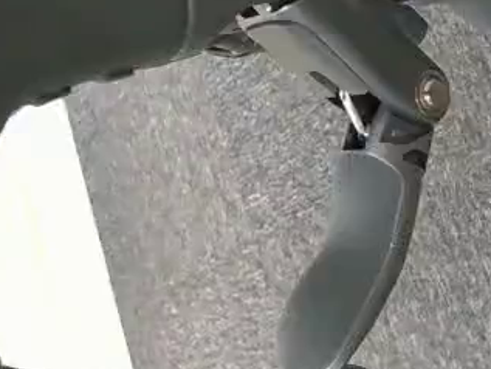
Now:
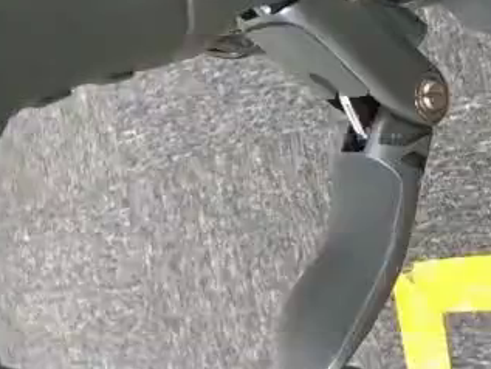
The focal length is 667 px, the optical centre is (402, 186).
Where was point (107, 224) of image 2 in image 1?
[244, 287]
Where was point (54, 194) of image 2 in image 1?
[193, 265]
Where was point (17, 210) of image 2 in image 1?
[162, 284]
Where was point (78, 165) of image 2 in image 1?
[210, 234]
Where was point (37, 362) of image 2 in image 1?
out of view
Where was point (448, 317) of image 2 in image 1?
out of view
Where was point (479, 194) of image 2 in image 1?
out of view
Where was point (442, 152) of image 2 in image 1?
out of view
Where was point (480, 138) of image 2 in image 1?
out of view
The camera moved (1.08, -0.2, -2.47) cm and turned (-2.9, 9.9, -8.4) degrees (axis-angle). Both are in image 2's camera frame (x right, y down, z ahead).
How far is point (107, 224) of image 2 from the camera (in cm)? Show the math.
Same point in image 1: (244, 287)
Lens distortion: small
With the camera's turn undone = (244, 287) rotated by (2.9, -9.9, 8.4) degrees = (106, 224)
Parallax in x = 106 - 107 = -1 px, too small to triangulate
Depth by eye ≈ 109.3 cm
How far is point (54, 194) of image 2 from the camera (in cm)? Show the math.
Same point in image 1: (193, 265)
Lens distortion: small
With the camera's turn undone = (193, 265) rotated by (2.9, -9.9, 8.4) degrees = (51, 193)
Parallax in x = 51 - 54 = -3 px, too small to triangulate
Depth by eye ≈ 116.8 cm
